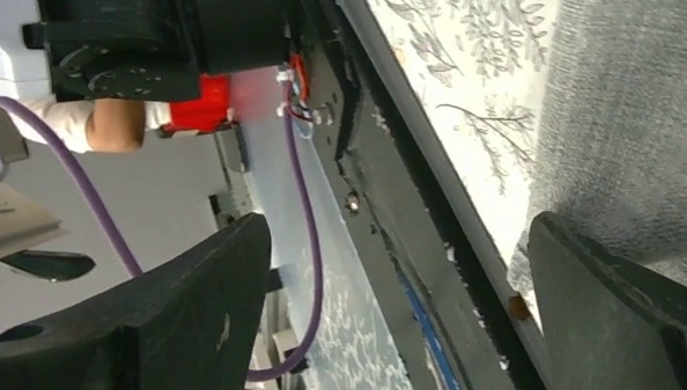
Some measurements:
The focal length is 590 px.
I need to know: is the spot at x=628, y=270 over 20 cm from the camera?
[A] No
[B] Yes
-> A
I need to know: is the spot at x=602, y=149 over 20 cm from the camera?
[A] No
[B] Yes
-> A
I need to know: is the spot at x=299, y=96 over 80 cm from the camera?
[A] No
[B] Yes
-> A
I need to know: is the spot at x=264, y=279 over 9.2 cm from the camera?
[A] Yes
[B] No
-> A
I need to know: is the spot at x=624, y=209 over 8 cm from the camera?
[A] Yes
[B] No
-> A
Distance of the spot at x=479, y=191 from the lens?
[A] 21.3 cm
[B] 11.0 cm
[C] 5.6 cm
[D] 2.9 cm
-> A
